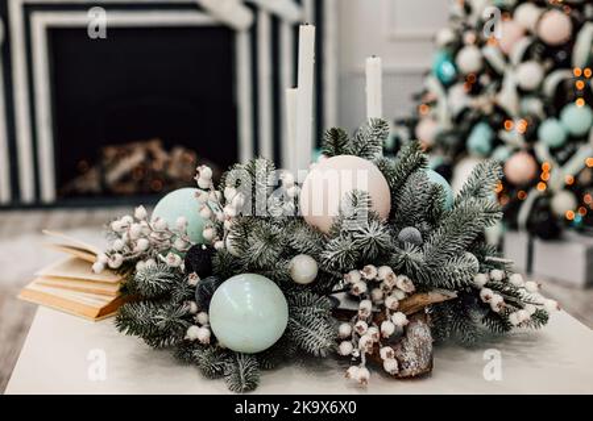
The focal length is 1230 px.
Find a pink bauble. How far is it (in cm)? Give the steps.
Location: (340, 184)
Edges: (299, 201), (384, 176)
Apparent size = sqrt((384 - 299)^2 + (201 - 176)^2) = 89 px
True size ≈ 11.8 cm
Depth = focal length * true size / apparent size = 1230 * 11.8 / 89 = 163.1 cm
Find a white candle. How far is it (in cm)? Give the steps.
Location: (305, 96)
Edges: (303, 169), (307, 25)
Apparent size = sqrt((307 - 303)^2 + (169 - 25)^2) = 144 px
True size ≈ 19.9 cm
Depth = focal length * true size / apparent size = 1230 * 19.9 / 144 = 170.0 cm
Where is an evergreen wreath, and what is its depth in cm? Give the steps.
Location: (352, 262)
Edges: (95, 270), (554, 301)
Apparent size = sqrt((554 - 95)^2 + (301 - 270)^2) = 460 px
True size ≈ 61.0 cm
Depth = focal length * true size / apparent size = 1230 * 61.0 / 460 = 163.1 cm
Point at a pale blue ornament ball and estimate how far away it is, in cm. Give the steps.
Location: (248, 313)
Edges: (239, 351), (258, 275)
Apparent size = sqrt((258 - 239)^2 + (351 - 275)^2) = 78 px
True size ≈ 10.1 cm
Depth = focal length * true size / apparent size = 1230 * 10.1 / 78 = 159.3 cm
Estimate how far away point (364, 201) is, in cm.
159.0
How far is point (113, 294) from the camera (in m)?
1.814
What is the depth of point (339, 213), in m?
1.608
